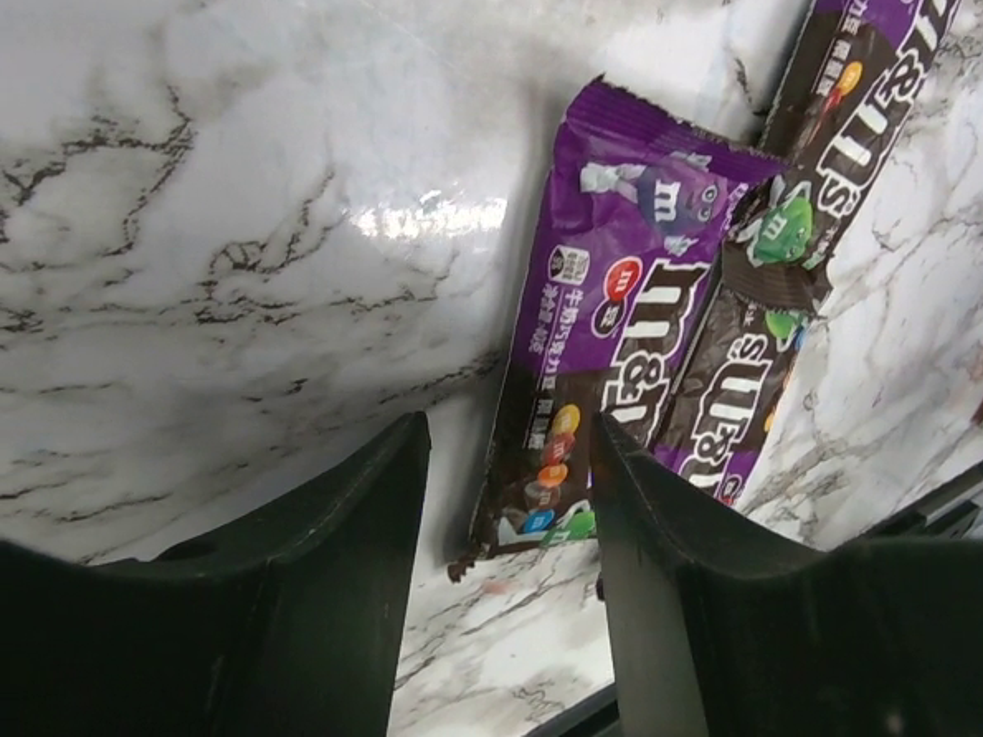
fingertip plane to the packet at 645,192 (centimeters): 3.7
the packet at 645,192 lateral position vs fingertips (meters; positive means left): -0.031
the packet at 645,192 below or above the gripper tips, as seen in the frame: above
